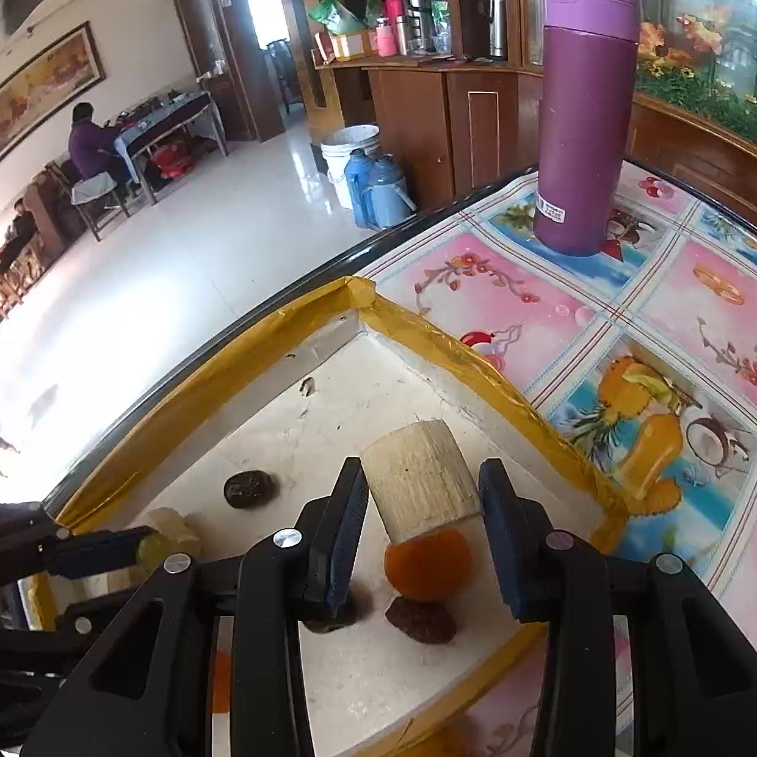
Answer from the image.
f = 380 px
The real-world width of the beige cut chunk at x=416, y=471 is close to 0.029 m.
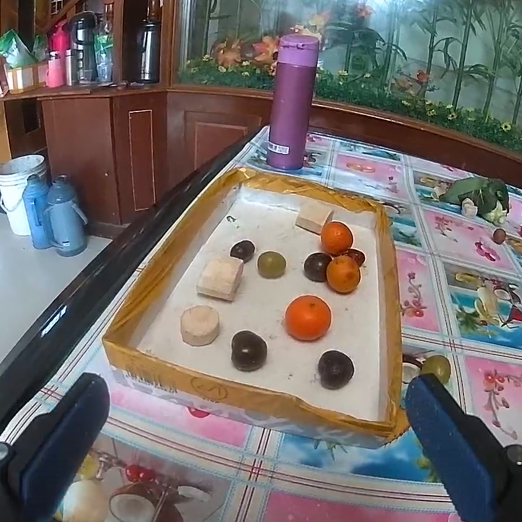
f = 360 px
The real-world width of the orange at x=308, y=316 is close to 0.036 m.
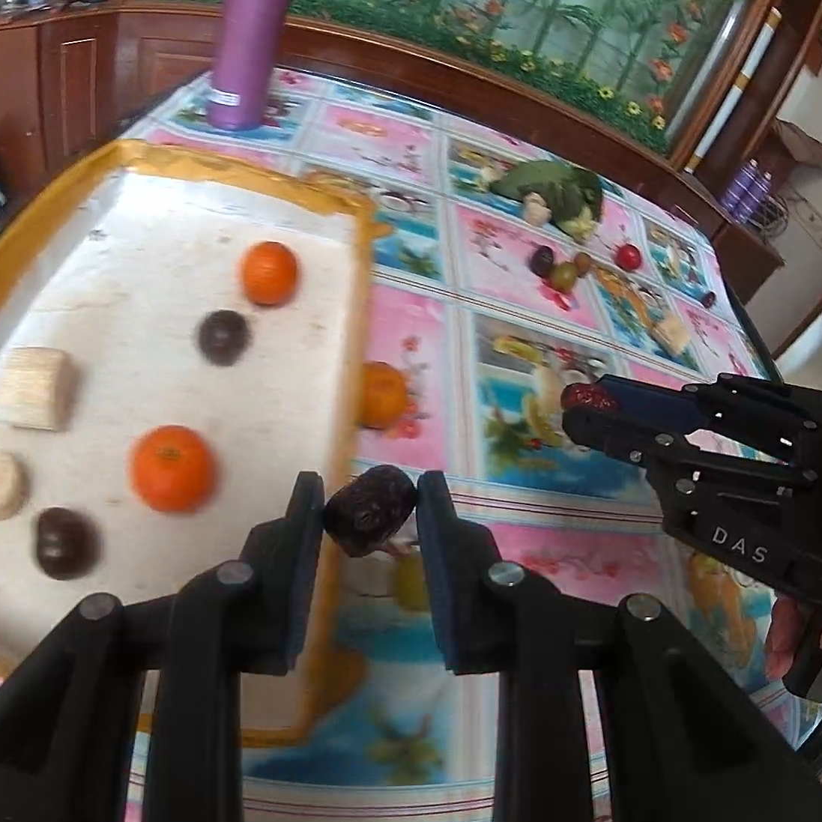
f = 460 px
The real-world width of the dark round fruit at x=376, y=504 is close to 0.017 m.
